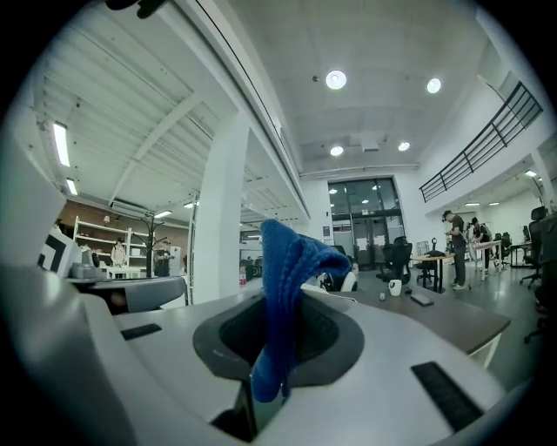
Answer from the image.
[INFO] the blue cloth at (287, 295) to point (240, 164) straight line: 114.8 cm.
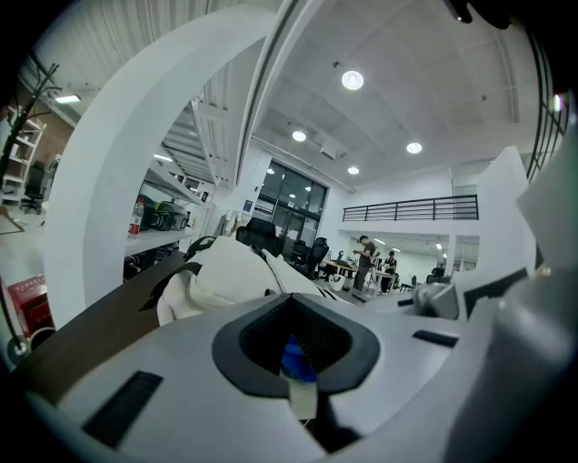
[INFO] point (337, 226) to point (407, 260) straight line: 409.7 cm.
